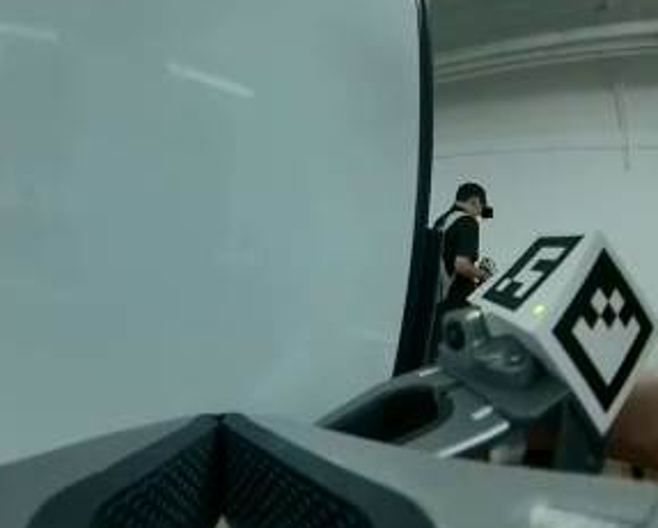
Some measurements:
- The spot at (145, 210) — depth?
- Its depth is about 15.3 cm.
- How far is the spot at (138, 88) from me, looking through this camera?
- 14.0 cm.
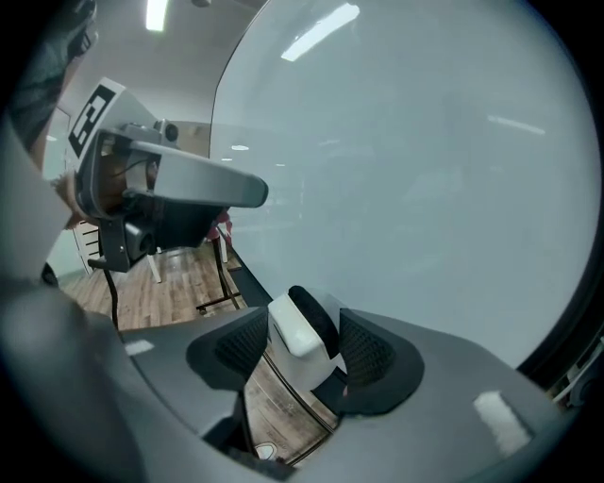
- The spot at (189, 278) — depth?
- Its depth is about 145.7 cm.
- How far is the spot at (324, 230) from me, looking through this camera?
- 16.4 cm.
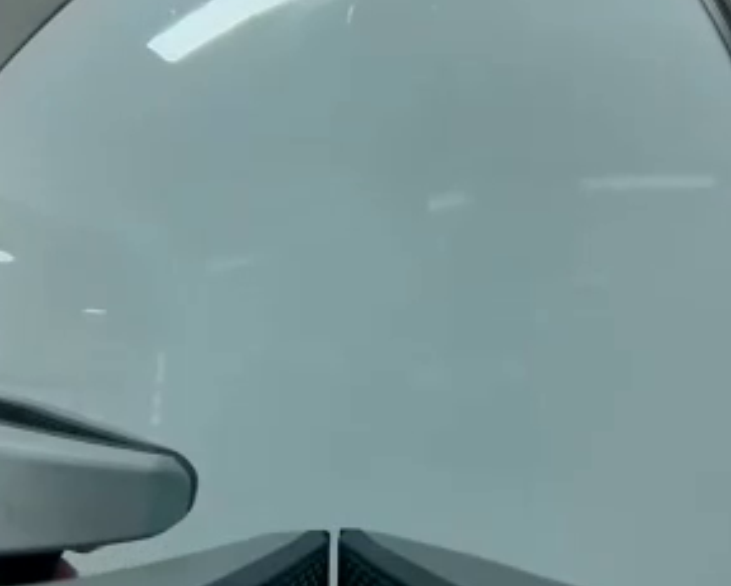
- The spot at (572, 397) — depth?
- Its depth is about 14.4 cm.
- How far is the spot at (475, 356) from me, looking through this camera?
- 16.2 cm.
